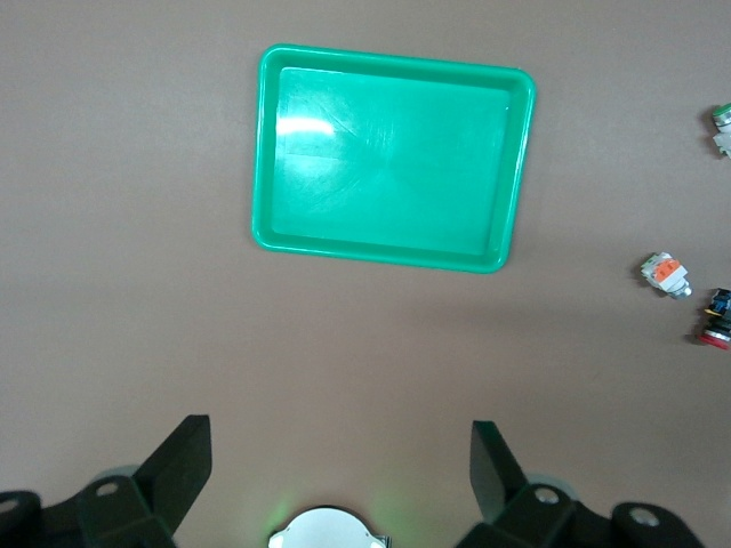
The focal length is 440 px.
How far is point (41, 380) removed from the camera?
0.66 metres

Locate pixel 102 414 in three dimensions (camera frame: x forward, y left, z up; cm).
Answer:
(66.8, 40.6, -20.7)

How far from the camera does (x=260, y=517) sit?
70.7 cm

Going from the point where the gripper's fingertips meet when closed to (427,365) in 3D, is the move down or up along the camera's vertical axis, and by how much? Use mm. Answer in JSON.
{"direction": "down", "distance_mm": 63}

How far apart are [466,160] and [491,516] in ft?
1.68

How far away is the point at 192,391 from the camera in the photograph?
0.66 meters

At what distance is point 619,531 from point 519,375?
576mm

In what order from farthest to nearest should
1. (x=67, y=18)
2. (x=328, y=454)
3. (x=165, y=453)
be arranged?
(x=328, y=454) → (x=67, y=18) → (x=165, y=453)

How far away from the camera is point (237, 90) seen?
0.56 m

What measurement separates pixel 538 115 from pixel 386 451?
52.0 centimetres

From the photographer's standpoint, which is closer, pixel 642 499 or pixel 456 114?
pixel 456 114

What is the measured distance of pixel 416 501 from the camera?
69.4cm

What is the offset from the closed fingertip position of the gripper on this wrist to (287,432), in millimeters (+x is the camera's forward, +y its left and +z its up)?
(505, 114, -170)

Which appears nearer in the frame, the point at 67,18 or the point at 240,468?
the point at 67,18

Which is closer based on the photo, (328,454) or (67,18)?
(67,18)

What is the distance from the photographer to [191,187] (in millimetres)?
587

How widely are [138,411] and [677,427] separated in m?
0.81

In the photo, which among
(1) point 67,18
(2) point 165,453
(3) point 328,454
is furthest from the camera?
(3) point 328,454

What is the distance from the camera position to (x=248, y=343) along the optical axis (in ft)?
2.09

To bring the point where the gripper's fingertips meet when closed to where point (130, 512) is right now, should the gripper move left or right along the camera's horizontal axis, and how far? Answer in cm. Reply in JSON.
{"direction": "left", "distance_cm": 4.1}

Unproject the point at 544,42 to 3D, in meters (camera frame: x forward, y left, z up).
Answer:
(0.539, -0.215, 0.290)

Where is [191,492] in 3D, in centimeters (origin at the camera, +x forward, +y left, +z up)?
(13.7, 5.5, -6.6)

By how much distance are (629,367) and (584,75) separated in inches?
15.98

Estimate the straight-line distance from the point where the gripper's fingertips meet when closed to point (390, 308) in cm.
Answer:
45.9

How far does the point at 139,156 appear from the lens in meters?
0.58

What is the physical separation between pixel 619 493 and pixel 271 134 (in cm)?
74.2

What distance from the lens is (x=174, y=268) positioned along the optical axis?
61.4 centimetres
